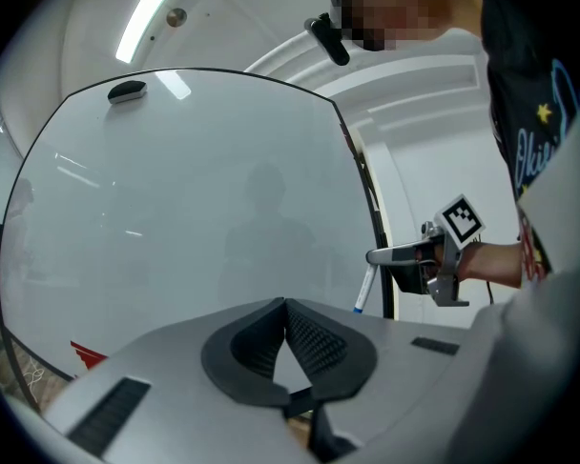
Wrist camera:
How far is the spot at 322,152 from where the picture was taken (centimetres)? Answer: 35.2
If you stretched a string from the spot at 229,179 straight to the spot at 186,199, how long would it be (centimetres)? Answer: 8.4
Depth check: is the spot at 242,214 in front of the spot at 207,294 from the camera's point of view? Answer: no
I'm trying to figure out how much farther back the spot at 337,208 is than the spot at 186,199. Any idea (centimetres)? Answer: 12.1
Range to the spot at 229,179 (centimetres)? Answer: 24.1
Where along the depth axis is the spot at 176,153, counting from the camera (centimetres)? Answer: 20.8
